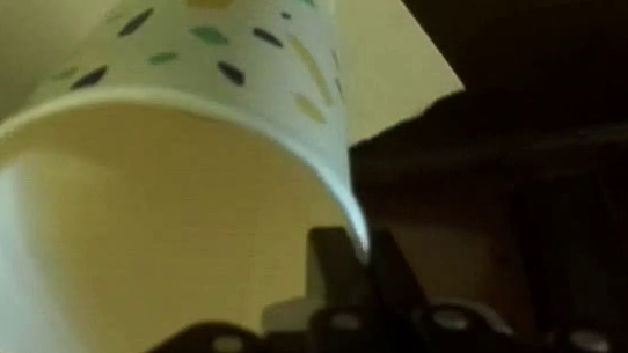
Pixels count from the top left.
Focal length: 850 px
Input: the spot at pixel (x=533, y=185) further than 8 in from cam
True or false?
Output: true
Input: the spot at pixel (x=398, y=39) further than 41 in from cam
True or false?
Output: false
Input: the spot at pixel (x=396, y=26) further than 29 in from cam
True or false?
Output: false
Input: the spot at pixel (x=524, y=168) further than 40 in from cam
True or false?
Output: false
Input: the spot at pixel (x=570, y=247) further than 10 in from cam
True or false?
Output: true
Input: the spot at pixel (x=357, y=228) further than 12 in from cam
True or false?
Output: false
